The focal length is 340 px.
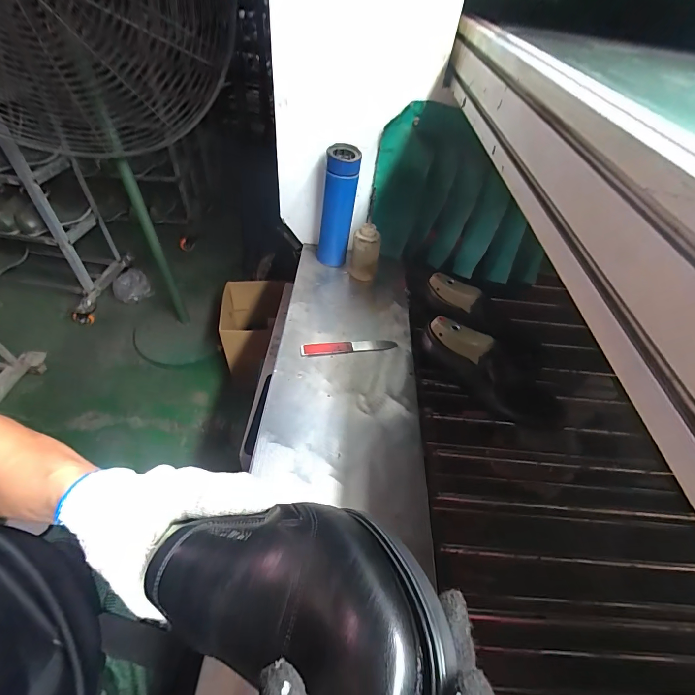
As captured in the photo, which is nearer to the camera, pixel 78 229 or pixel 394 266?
pixel 394 266

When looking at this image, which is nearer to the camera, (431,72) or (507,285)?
(431,72)

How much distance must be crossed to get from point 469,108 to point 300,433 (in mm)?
512

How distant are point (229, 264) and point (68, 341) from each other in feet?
2.618

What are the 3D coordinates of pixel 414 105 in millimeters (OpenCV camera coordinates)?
(114, -409, 577)

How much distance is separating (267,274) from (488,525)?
1.252 meters

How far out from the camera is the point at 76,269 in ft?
4.583

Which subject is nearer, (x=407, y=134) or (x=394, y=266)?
(x=407, y=134)

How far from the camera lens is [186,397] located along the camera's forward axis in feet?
4.394

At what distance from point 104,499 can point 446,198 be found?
729mm

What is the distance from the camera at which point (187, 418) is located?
130.7 centimetres

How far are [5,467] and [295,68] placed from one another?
1.796ft

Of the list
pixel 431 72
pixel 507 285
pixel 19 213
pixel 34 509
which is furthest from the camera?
pixel 19 213

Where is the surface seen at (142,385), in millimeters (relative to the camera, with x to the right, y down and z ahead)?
(-803, 147, 1337)

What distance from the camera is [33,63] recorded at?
727mm

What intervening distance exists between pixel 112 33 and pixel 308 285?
63.5 centimetres

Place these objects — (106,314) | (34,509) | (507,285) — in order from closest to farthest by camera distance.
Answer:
(34,509) < (507,285) < (106,314)

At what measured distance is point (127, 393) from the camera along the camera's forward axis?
4.328ft

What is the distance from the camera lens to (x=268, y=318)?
1.374m

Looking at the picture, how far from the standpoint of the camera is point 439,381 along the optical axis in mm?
615

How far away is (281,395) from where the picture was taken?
20.50 inches

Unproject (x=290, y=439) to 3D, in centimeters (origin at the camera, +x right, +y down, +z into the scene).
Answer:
(-8.0, 12.8, 47.7)

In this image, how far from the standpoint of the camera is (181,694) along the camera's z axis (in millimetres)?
360
